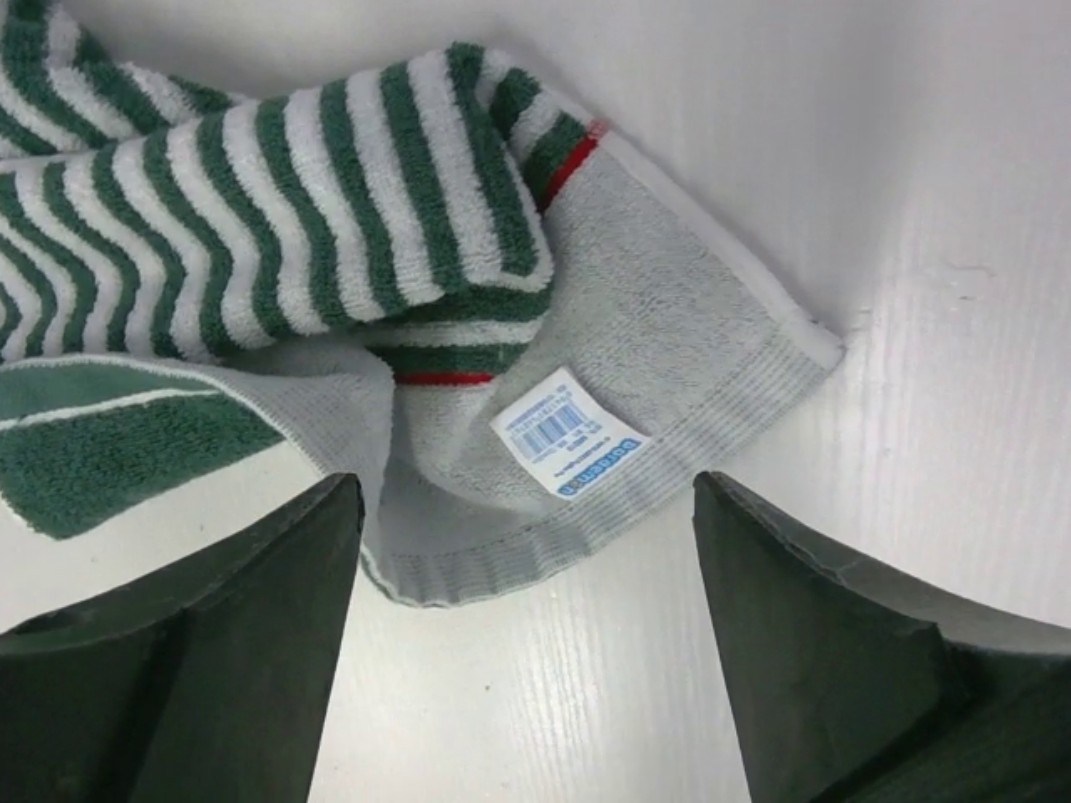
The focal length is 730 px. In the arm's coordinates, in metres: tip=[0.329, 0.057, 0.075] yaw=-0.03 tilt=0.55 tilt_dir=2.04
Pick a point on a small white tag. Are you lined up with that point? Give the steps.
Small white tag: pixel (571, 439)
Where the gripper would land: (592, 374)
Error right in the picture ≈ -0.005 m
Error up in the picture ≈ -0.020 m
Picture right, in the arm's axes = (cos(yaw), sin(yaw)) = (cos(-0.03), sin(-0.03)) = (1.000, -0.030)
Picture up, in the arm's axes = (-sin(yaw), cos(yaw)) = (0.030, 1.000)
Move = error right * picture right + error up * picture up = -0.005 * (1.000, -0.030) + (-0.020) * (0.030, 1.000) = (-0.006, -0.020) m
Goal = tip + move = (0.329, 0.057) + (-0.006, -0.020) = (0.323, 0.037) m
Length of the move = sqrt((-0.006)^2 + (-0.020)^2) = 0.021 m
Lined up (within 0.02 m)? 0.021 >= 0.02, so no
